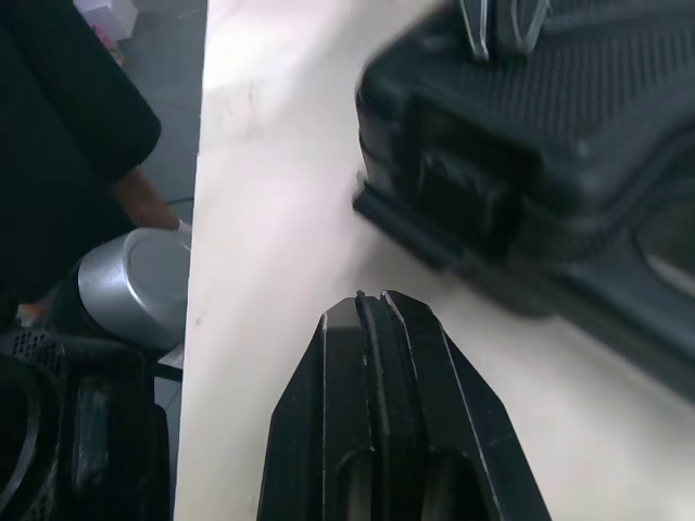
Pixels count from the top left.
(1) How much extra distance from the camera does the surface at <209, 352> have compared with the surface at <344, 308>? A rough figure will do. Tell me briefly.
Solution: Roughly 4 cm farther from the camera.
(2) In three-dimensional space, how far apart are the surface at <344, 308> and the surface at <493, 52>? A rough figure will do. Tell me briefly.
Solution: Around 6 cm.
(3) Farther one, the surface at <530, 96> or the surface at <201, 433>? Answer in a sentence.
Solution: The surface at <201, 433> is the farther one.
